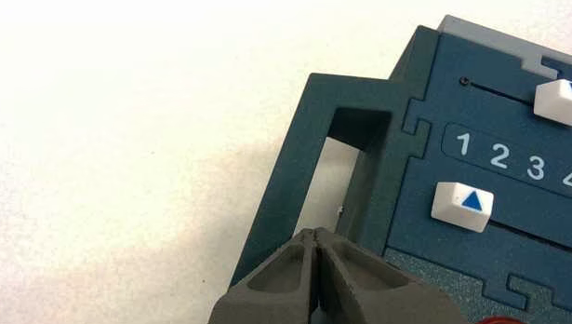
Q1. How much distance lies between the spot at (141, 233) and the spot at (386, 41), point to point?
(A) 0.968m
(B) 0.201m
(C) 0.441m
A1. (B)

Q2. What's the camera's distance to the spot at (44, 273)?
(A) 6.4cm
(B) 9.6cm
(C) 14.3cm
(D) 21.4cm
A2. (D)

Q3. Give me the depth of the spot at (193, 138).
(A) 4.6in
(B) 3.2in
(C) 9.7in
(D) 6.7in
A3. (C)

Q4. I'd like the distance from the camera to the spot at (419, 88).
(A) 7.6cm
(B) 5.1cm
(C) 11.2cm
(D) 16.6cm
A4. (D)

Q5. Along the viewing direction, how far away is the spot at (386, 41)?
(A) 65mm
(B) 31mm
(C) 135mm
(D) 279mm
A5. (D)

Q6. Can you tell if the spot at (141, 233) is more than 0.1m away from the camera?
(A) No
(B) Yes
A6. (B)

